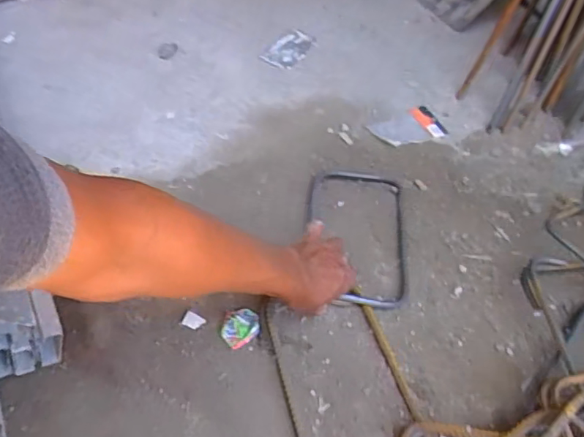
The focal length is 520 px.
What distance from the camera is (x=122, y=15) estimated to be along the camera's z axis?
1156mm

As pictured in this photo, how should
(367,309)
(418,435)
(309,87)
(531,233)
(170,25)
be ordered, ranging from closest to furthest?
(418,435)
(367,309)
(531,233)
(309,87)
(170,25)

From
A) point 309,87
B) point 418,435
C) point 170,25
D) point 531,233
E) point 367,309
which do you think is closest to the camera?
point 418,435

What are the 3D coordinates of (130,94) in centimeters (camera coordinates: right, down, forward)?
(-31.2, -24.0, 100.6)

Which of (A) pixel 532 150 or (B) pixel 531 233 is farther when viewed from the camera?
(A) pixel 532 150

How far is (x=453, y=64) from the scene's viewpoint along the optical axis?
103.9 cm

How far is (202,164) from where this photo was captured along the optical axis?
2.820 ft

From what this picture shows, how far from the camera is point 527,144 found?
91.0 centimetres

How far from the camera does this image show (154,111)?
95.0cm

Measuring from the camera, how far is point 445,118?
96.1cm

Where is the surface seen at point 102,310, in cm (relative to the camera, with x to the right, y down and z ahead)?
(-24.1, 11.7, 66.0)

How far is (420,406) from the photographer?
61.7 cm

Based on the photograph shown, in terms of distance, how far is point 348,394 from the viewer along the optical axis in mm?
616

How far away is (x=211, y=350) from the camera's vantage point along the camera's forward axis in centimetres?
65.5

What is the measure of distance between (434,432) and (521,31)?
0.829m

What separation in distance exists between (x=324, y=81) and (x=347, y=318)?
0.521 m

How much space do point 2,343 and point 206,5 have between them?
2.892 feet

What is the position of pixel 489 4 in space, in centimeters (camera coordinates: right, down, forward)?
(41.6, -45.3, 109.6)

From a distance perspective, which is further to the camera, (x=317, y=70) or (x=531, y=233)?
(x=317, y=70)

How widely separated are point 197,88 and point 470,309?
24.52 inches

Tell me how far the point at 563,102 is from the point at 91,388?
2.909 ft

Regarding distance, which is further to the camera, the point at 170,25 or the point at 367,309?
the point at 170,25

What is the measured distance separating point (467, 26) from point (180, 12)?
62.0cm
